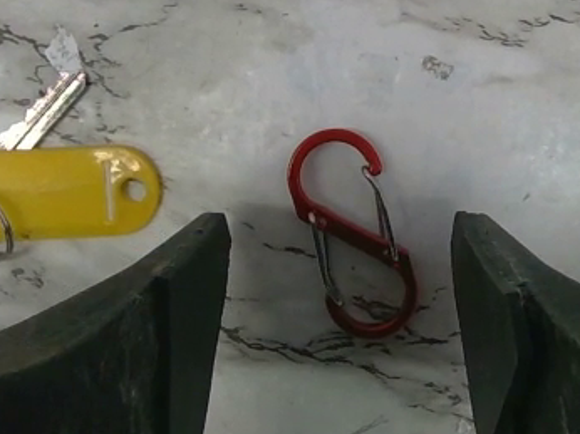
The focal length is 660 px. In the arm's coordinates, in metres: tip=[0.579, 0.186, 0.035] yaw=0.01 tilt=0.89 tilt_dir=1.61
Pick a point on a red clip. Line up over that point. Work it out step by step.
Red clip: pixel (379, 245)
Spot straight below the gripper: (342, 220)
Error right in the image ≈ 0.009 m
Error up in the image ≈ -0.006 m
Image right, in the arm's axes = (cos(yaw), sin(yaw)) = (cos(0.01), sin(0.01)) = (1.000, 0.010)
Image up, in the arm's axes = (-sin(yaw), cos(yaw)) = (-0.010, 1.000)
Move = error right × image right + error up × image up = 0.009 × (1.000, 0.010) + (-0.006) × (-0.010, 1.000) = (0.009, -0.006) m
Goal = tip + move = (0.579, 0.186) + (0.009, -0.006) = (0.588, 0.180) m
Length of the move = √(0.009² + (-0.006)²) = 0.011 m
Already lined up (within 0.02 m)? 0.011 < 0.02, so yes
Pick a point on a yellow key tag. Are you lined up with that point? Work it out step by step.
Yellow key tag: pixel (71, 191)
Spot straight below the gripper: (342, 220)
Error right in the image ≈ -0.065 m
Error up in the image ≈ 0.008 m
Image right, in the arm's axes = (cos(yaw), sin(yaw)) = (cos(0.01), sin(0.01)) = (1.000, 0.010)
Image up, in the arm's axes = (-sin(yaw), cos(yaw)) = (-0.010, 1.000)
Move = error right × image right + error up × image up = -0.065 × (1.000, 0.010) + 0.008 × (-0.010, 1.000) = (-0.065, 0.007) m
Goal = tip + move = (0.579, 0.186) + (-0.065, 0.007) = (0.514, 0.193) m
Length of the move = √((-0.065)² + 0.007²) = 0.065 m
Lined up (within 0.02 m)? 0.065 ≥ 0.02, so no
